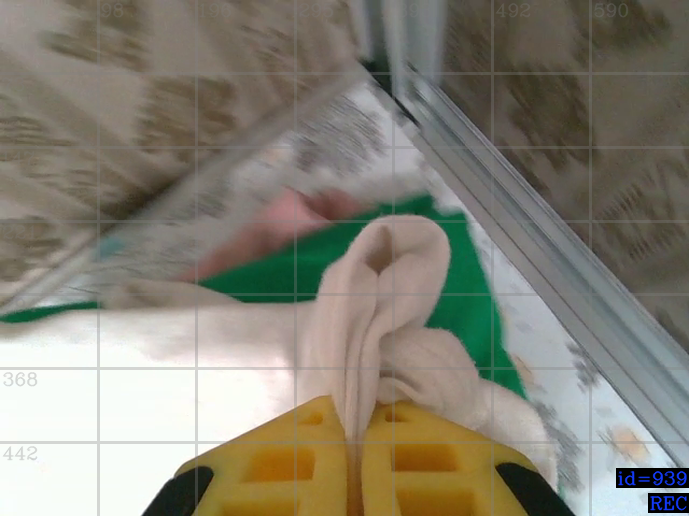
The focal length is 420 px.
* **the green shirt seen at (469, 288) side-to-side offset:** Right by 51 millimetres
